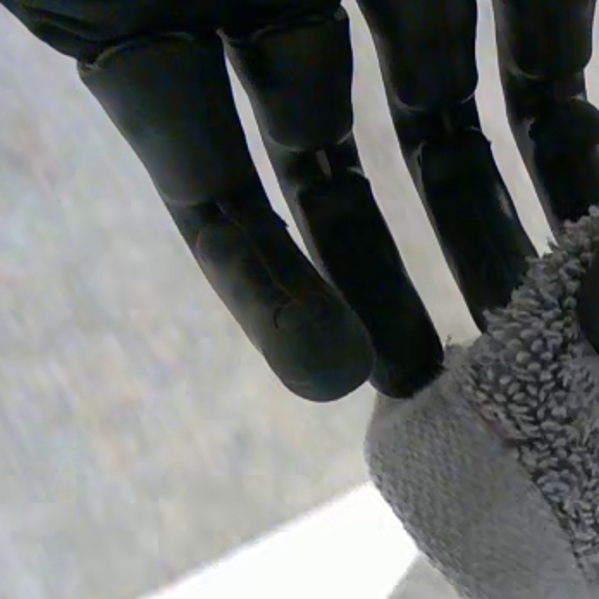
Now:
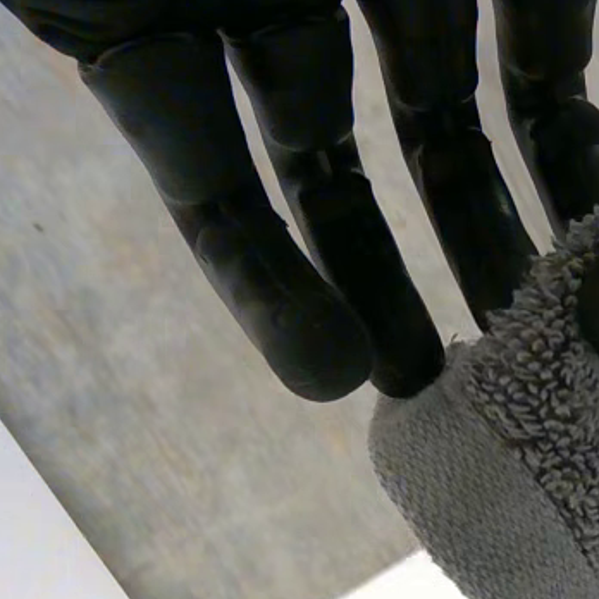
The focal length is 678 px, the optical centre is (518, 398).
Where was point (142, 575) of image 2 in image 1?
out of view
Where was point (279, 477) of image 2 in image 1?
[28, 481]
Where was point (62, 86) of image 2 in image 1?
out of view
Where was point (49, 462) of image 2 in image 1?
out of view
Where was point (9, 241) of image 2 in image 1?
out of view
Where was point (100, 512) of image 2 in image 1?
out of view
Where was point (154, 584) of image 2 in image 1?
out of view
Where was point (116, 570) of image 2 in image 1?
out of view
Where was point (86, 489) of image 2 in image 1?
out of view
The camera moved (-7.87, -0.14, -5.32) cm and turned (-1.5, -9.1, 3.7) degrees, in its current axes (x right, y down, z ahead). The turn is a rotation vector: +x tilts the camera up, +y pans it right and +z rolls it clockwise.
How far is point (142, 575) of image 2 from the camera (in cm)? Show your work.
In image 1: out of view, so can't triangulate
Estimated depth: about 68.6 cm
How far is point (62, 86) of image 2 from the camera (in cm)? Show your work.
In image 1: out of view, so can't triangulate
Estimated depth: about 61.7 cm
